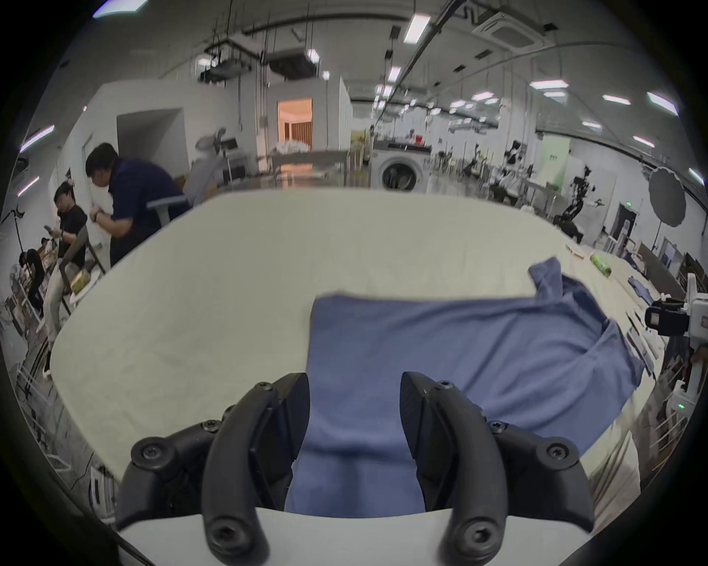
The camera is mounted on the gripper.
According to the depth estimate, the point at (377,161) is 1.78 m from the camera.
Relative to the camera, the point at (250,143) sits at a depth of 4.76 m.
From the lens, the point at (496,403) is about 0.19 m away.
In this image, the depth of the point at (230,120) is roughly 4.11 m.
